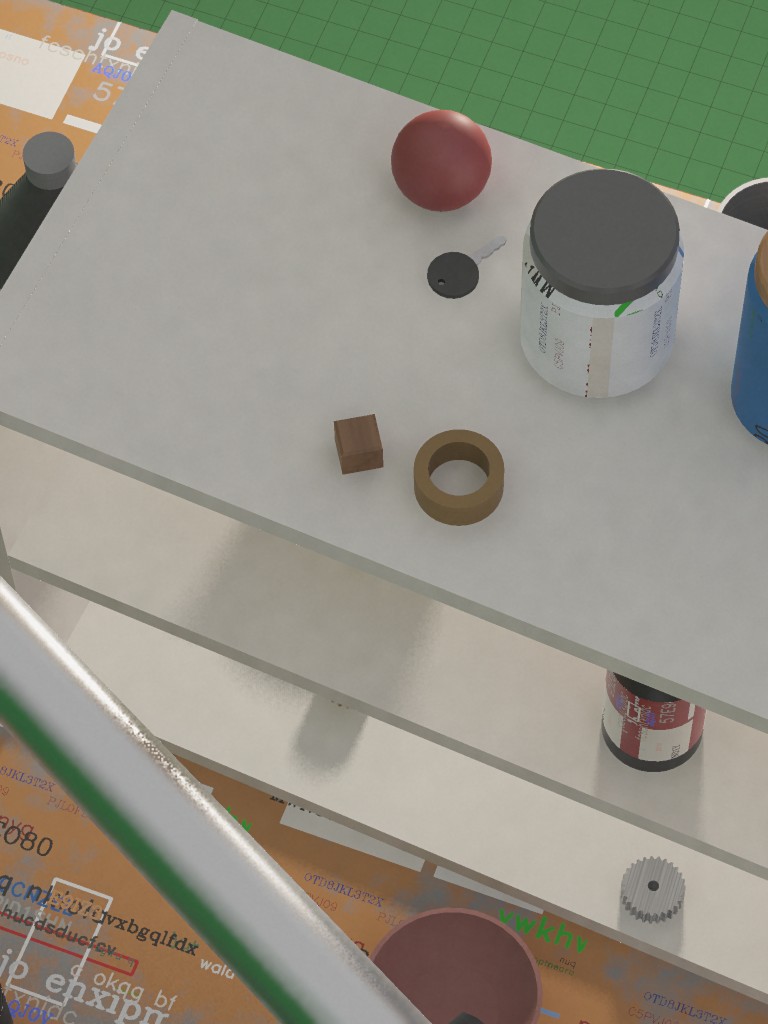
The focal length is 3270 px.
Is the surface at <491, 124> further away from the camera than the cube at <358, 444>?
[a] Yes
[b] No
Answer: a
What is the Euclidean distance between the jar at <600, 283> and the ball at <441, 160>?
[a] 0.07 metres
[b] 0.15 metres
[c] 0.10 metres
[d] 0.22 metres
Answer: b
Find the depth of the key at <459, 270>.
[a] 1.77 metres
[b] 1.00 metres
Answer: a
